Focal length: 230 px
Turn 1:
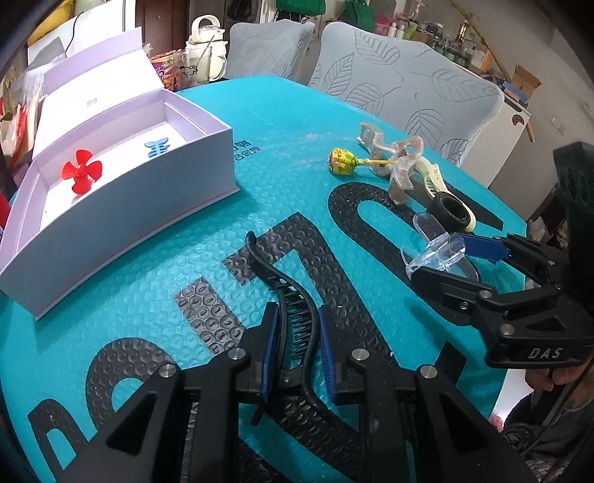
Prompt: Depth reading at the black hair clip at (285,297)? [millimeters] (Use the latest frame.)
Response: 129 mm.

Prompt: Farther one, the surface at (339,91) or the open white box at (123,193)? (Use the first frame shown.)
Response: The surface at (339,91).

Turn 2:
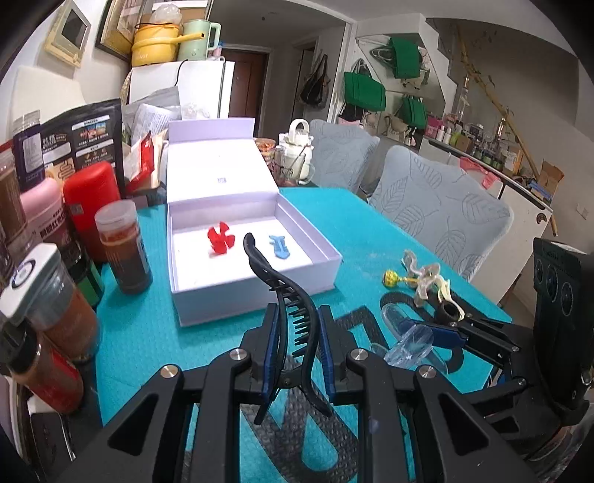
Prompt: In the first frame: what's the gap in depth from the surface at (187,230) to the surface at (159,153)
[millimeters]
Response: 39 mm.

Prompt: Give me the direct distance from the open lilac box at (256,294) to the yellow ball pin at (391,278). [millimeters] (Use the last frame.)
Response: 213 mm.

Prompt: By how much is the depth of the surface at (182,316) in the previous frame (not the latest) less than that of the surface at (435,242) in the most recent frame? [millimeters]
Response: 428 mm.

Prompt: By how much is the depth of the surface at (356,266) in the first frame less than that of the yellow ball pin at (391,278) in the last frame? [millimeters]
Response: 189 mm.

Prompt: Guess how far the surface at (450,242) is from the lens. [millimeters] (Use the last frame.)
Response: 514 mm.

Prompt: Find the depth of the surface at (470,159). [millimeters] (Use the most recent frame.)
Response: 1129 mm.

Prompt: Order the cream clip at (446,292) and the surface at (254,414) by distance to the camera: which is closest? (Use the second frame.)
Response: The surface at (254,414).

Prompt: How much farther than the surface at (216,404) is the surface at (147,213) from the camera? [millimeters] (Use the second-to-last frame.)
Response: 78 mm.

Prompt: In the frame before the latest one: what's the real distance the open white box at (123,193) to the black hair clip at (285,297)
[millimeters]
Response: 120 mm.

